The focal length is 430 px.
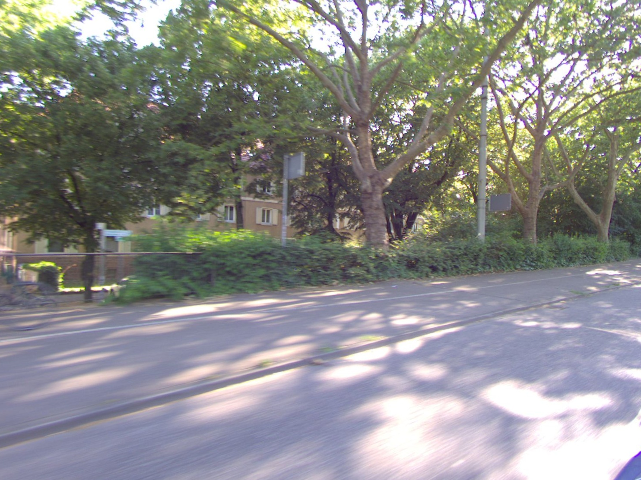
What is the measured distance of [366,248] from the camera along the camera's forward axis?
13711mm

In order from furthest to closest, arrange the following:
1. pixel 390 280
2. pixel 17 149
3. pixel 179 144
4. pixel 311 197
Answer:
pixel 311 197 > pixel 17 149 > pixel 179 144 > pixel 390 280

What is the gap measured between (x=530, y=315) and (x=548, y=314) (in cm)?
44

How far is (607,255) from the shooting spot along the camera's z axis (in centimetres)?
2783

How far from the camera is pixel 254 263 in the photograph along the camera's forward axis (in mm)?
11499

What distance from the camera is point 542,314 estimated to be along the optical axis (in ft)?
30.3

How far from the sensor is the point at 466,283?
1363 cm

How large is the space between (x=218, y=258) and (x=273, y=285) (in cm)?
176

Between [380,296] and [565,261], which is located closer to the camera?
[380,296]

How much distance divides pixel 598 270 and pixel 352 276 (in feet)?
44.0

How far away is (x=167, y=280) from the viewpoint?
942cm

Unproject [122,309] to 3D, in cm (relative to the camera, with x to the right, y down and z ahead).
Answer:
(-358, 122, 765)

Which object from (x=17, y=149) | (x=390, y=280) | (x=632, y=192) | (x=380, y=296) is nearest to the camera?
(x=380, y=296)

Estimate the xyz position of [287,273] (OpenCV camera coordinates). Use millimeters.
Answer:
(-876, 864, 11384)

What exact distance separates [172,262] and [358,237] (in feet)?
21.7

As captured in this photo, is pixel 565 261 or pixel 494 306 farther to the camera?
pixel 565 261

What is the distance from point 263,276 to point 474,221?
12511mm

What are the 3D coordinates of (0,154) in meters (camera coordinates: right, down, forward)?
(-12.75, -3.28, 16.67)

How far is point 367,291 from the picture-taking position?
441 inches

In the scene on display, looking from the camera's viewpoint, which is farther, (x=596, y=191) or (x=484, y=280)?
(x=596, y=191)

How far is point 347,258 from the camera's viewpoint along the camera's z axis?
13.5 m

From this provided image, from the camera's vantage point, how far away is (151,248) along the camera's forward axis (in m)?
9.62

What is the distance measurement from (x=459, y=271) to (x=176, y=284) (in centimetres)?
1124
